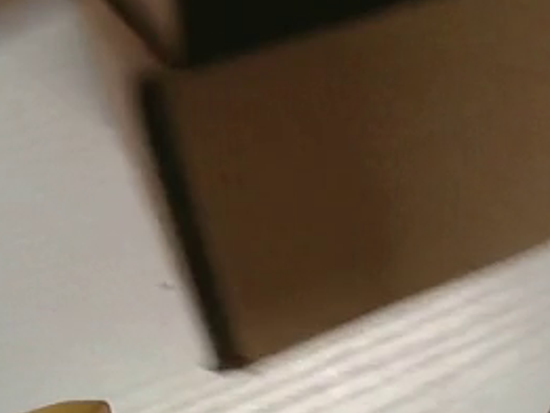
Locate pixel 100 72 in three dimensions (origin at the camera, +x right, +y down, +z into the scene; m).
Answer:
(-0.040, -0.031, 0.188)

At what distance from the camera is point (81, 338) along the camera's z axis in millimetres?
203

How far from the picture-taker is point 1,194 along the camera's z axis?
0.19 m

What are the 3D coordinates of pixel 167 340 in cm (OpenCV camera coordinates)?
(-2.6, 3.3, 20.9)

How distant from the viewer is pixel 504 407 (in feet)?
0.79

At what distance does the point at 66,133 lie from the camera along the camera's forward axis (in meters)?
0.19

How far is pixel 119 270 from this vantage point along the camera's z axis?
0.20 meters

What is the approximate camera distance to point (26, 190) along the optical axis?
191 mm

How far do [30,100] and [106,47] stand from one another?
0.02 metres

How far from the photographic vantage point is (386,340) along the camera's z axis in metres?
0.23

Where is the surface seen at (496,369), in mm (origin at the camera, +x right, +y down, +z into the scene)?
(63, 46, 237)

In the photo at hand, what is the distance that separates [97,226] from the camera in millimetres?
197

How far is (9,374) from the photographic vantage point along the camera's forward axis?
200 mm

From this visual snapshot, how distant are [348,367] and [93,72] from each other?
0.334 feet

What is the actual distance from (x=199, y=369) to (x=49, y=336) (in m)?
0.04
